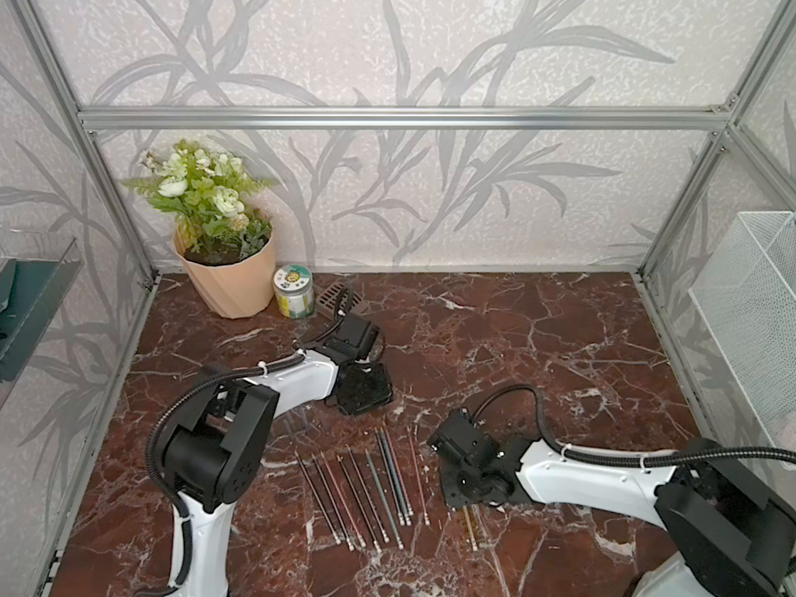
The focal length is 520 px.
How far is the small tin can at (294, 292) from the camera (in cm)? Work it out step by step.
Opposite edges: (294, 264), (294, 320)
Real size ≈ 12.1 cm
Apparent size = 320 - 264 = 56 px
Distance from the camera = focal length * real size / apparent size = 520 * 12.1 / 56 = 112.4 cm
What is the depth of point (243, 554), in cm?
83.6
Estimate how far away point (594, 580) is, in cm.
81.0
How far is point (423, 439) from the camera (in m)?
0.96
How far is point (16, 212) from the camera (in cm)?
83.5
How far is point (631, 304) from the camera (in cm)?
117.7
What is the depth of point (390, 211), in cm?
115.4
